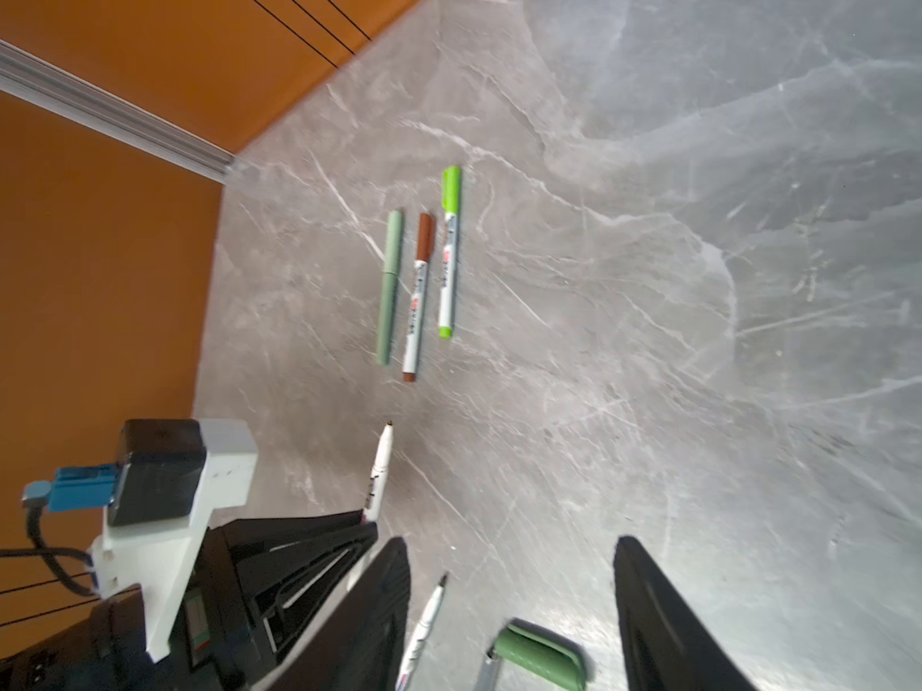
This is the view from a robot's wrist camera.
Where is the bright green cap at column 452, row 174 left-right relative to the gripper fingers, and how far? Reply in plain English.
Relative to the jaws, the side-to-side position of the bright green cap at column 452, row 174 is 5.4 cm left.
what in-plane offset gets the end effector aligned with the white pen at column 426, row 236 in the wrist cam view
Reply in plain English.
The alignment correction needed for the white pen at column 426, row 236 in the gripper's frame is 7.9 cm left and 0.9 cm up.
In the direction the fingers point, how far is the bright green cap at column 452, row 174 ahead of the jaws? Reply in plain English.
Measured along the approach axis, the fingertips are short of the bright green cap at column 452, row 174 by 29.6 cm.
What forward advance puts the fingertips level with the white pen at column 426, row 236? Reply in plain English.
Ignoring sideways offset, the white pen at column 426, row 236 is ahead of the fingertips along the gripper's axis by 28.2 cm.
